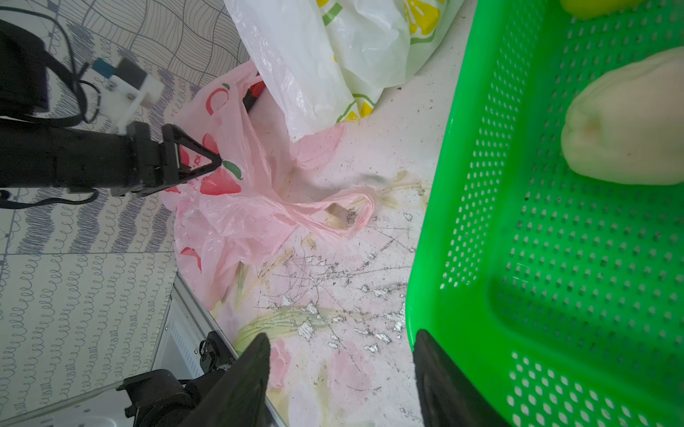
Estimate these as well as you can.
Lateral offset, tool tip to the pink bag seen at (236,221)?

Left: 5.6 in.

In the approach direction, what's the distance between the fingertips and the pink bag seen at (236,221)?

8.6 in.

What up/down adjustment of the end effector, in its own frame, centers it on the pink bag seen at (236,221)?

Down: 2.8 in.

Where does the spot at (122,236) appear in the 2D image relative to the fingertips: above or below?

Above.

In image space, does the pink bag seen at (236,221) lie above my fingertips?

Yes.

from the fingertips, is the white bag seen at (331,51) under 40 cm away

Yes.

